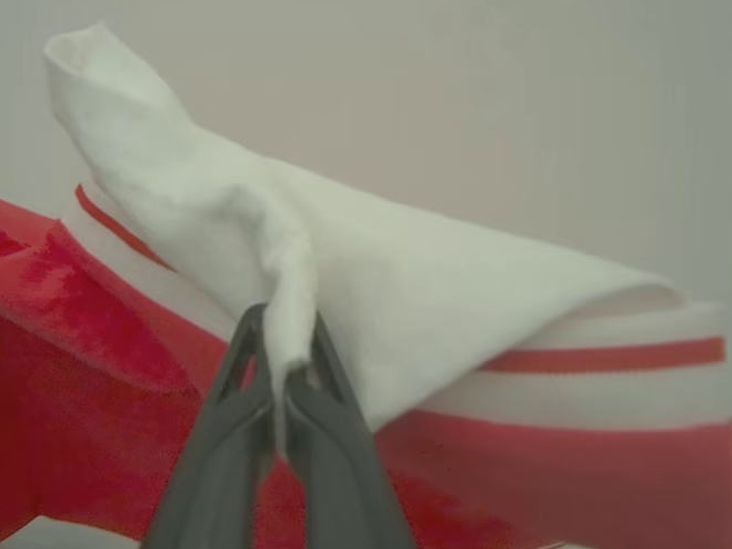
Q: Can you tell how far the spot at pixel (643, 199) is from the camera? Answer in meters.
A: 0.37
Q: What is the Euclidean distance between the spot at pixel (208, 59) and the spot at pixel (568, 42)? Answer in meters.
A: 0.24
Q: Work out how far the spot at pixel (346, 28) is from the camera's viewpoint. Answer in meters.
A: 0.37
